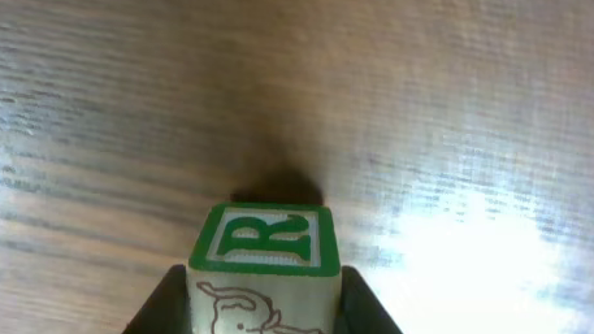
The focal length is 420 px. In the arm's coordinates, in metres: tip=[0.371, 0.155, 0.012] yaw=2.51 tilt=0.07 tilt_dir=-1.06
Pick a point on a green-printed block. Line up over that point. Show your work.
Green-printed block: pixel (261, 239)
Spot straight below the gripper: (261, 289)
Gap right in the image ≈ 0.000 m
Gap up in the image ≈ 0.014 m
Image right, in the arm's axes = (cos(yaw), sin(yaw)) = (cos(2.51), sin(2.51)) = (-0.807, 0.590)
Image up, in the arm's axes = (-sin(yaw), cos(yaw)) = (-0.590, -0.807)
Move = gap right * image right + gap up * image up = 0.000 * (-0.807, 0.590) + 0.014 * (-0.590, -0.807) = (-0.008, -0.011) m
New position = tip + move = (0.371, 0.155) + (-0.008, -0.011) = (0.363, 0.144) m
Length of the move = sqrt((-0.008)^2 + (-0.011)^2) = 0.014 m
Lined up before the move (within 0.02 m)? 0.014 < 0.02, so yes
